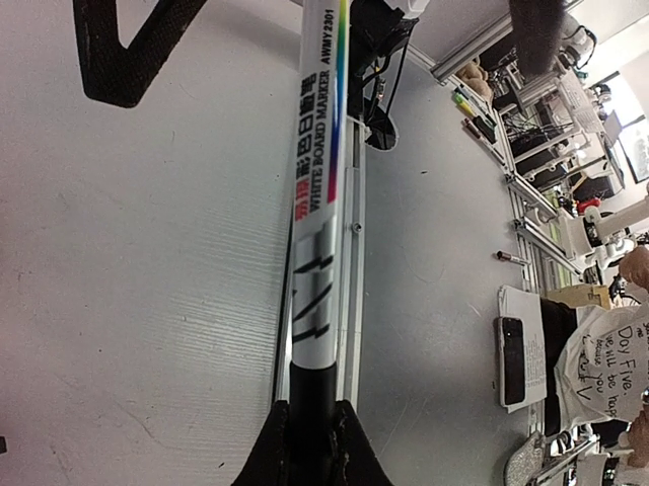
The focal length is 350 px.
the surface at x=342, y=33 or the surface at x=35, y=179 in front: the surface at x=342, y=33
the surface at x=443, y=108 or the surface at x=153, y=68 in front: the surface at x=153, y=68
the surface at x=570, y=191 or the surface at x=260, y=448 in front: the surface at x=260, y=448
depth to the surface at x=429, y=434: 373 millimeters
